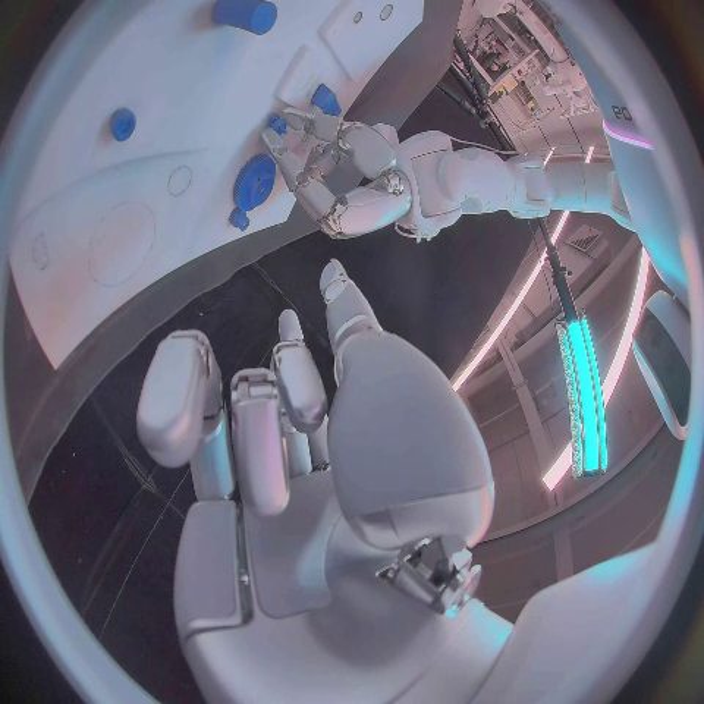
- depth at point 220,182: 150mm
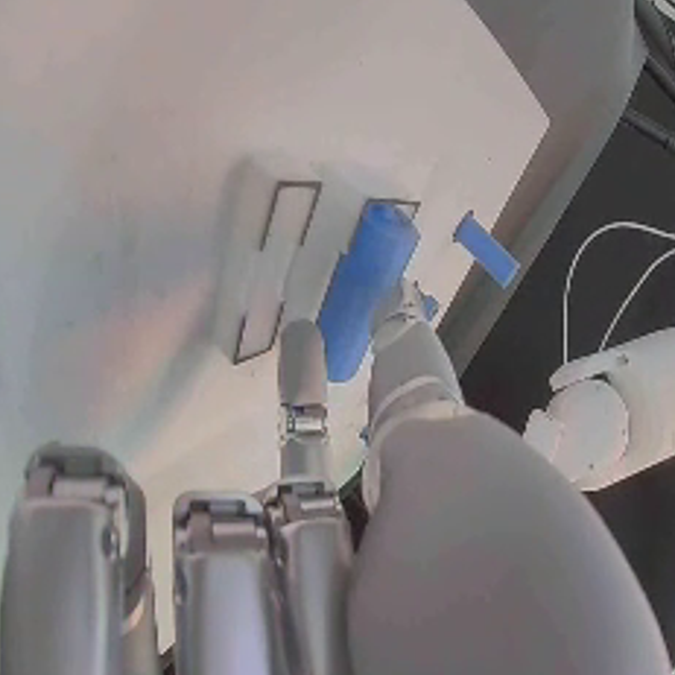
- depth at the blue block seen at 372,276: 144mm
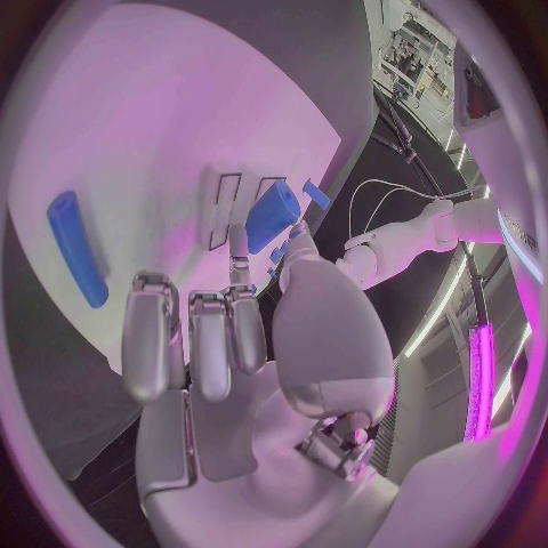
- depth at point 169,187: 73mm
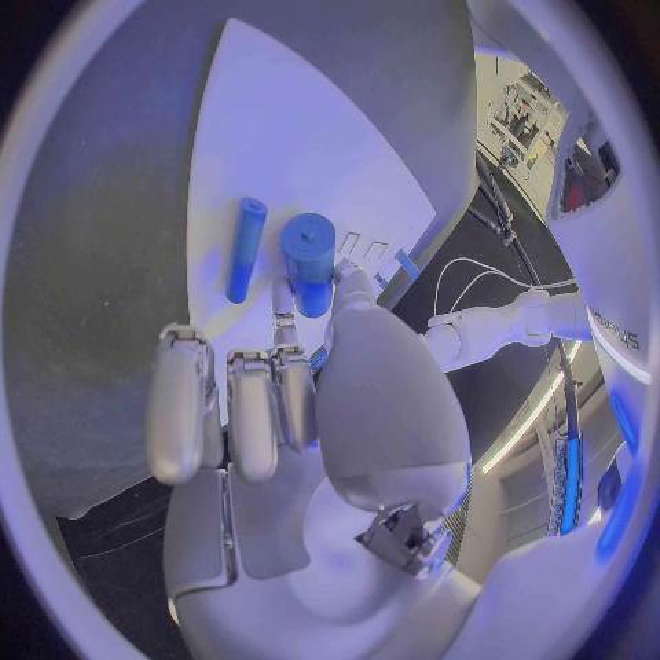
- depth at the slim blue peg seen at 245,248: 84mm
